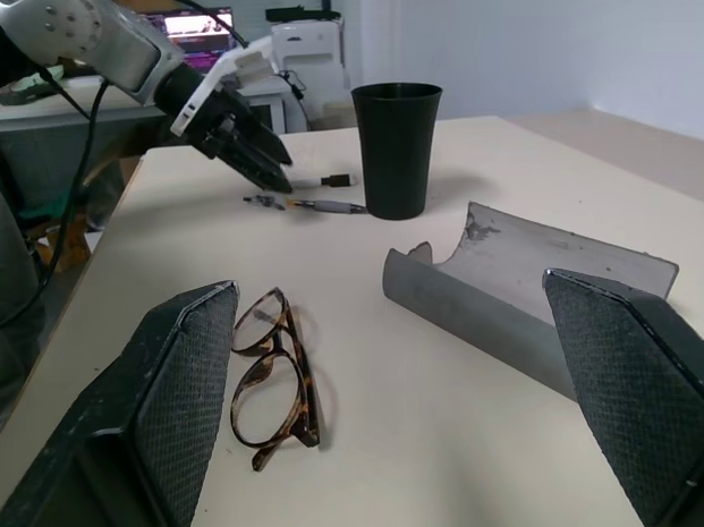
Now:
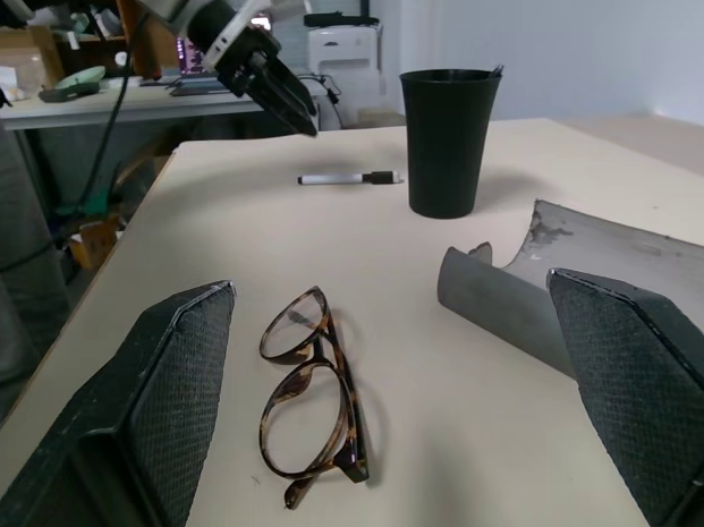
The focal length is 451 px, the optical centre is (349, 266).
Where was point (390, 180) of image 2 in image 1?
[347, 183]
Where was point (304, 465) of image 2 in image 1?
[268, 436]
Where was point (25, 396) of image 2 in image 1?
[22, 395]
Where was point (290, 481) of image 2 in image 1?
[256, 449]
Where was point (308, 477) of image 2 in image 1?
[271, 446]
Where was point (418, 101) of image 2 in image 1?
[368, 117]
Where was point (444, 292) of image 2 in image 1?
[388, 287]
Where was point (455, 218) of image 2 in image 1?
[407, 219]
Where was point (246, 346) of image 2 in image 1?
hidden
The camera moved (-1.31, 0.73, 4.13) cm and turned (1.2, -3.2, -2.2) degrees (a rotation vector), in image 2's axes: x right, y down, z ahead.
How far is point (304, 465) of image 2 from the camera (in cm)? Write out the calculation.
Match in image 1: (268, 436)
Lens distortion: small
With the camera's turn undone = (268, 436) rotated by (-1.2, 3.2, 2.2) degrees = (287, 443)
Disparity in y = 443 - 465 = -22 px
Pixels from centre = 443 - 266 = 177 px
Depth = (focal length * move down - pixels from centre * move ahead) / disparity = (451 * 0.73 - 177 * 4.13) / (-22) = (329.23 - 731.01) / (-22) = -401.78 / (-22) = 18.3 cm
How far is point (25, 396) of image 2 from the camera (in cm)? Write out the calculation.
Match in image 1: (22, 395)
Lens distortion: small
With the camera's turn undone = (22, 395) rotated by (-1.2, 3.2, 2.2) degrees = (53, 388)
Disparity in x = 53 - 25 = 28 px
Pixels from centre = 53 - 349 = -296 px
Depth = (focal length * move right - pixels from centre * move ahead) / disparity = (451 * (-1.31) - (-296) * 4.13) / 28 = (-590.81 - (-1222.48)) / 28 = 631.67 / 28 = 22.6 cm
